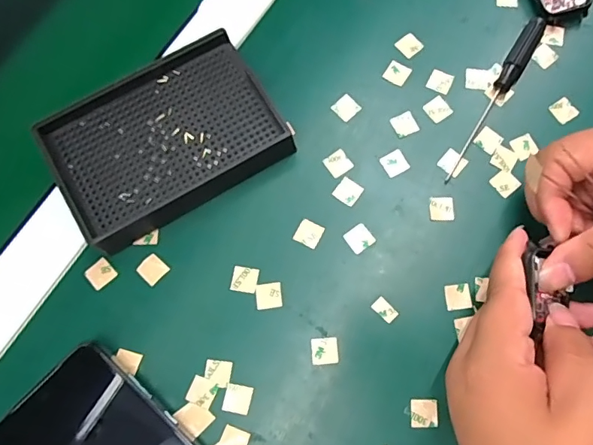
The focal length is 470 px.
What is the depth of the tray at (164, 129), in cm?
30.3
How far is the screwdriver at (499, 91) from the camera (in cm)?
31.5
